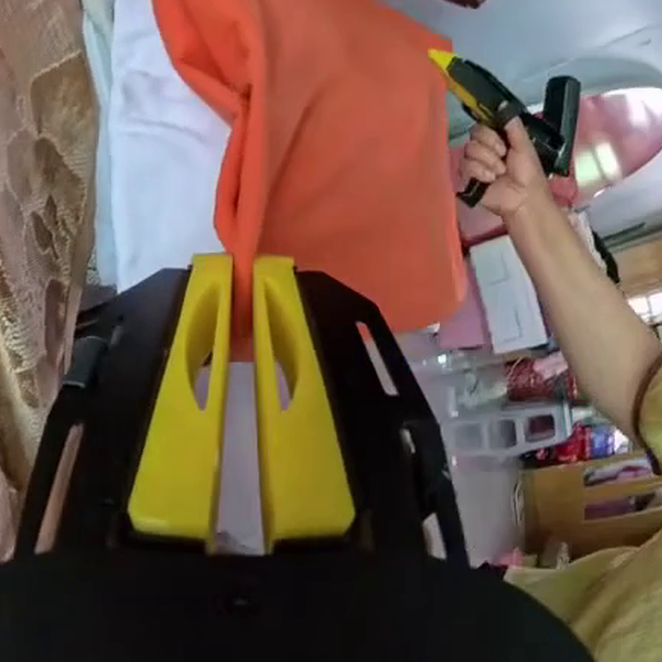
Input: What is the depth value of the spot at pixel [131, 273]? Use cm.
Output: 22.0
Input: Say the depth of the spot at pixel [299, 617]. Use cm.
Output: 5.0
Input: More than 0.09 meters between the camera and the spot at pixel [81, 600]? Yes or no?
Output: No
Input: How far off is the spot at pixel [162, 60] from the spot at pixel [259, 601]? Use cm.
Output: 25.9
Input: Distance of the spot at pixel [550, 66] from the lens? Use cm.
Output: 80.4
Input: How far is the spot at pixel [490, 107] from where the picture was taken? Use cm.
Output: 38.2
